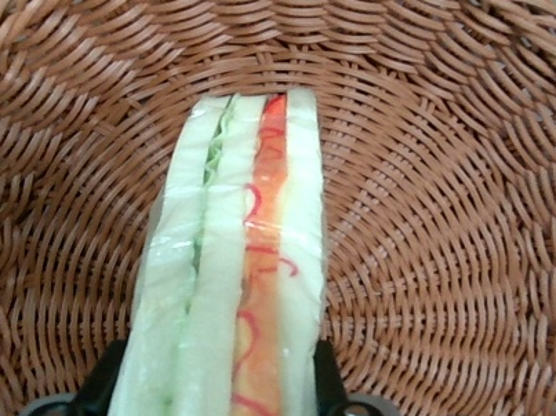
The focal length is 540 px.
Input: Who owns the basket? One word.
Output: Unknown
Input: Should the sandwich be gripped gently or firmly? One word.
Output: Gently
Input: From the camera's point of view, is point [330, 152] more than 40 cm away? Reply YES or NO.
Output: NO
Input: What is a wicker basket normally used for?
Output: It is used for holding or carrying things.
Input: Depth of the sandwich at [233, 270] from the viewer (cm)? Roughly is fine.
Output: around 14 cm
